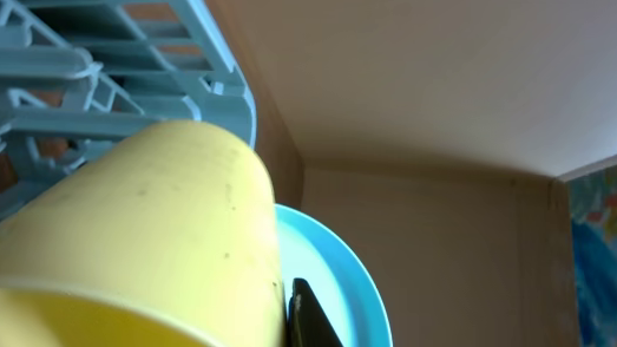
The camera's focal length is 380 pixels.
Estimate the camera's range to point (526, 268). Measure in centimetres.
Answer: 113.1 centimetres
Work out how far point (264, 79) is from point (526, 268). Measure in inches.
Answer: 37.2 inches
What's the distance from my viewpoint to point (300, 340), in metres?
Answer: 0.064 metres
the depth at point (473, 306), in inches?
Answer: 44.2 inches
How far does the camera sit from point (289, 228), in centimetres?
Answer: 24.5 centimetres
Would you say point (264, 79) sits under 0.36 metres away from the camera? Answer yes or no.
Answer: No
